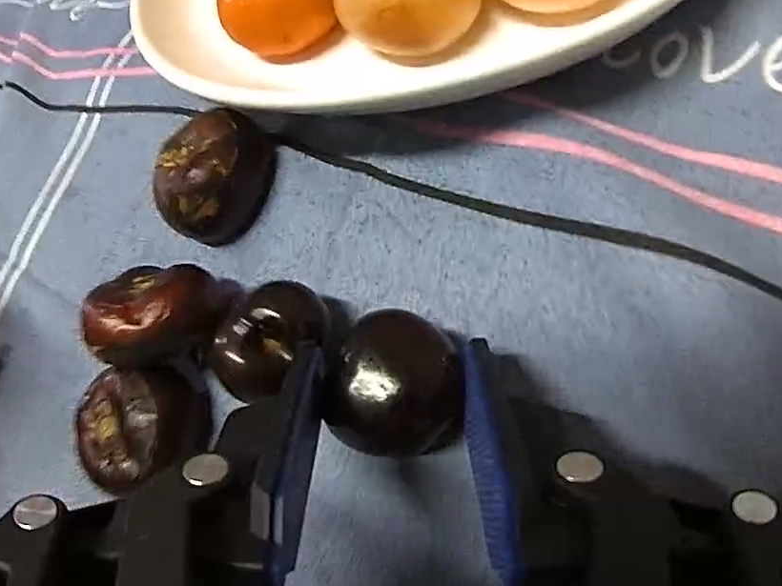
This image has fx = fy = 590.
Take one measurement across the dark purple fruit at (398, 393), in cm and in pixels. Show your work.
Physical span: about 3.0 cm
Edges: (383, 455), (418, 317)
Span in pixels = sqrt((418 - 383)^2 + (455 - 317)^2) = 142 px
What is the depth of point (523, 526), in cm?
6.9
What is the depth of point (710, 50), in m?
0.147
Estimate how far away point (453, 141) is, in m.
0.162
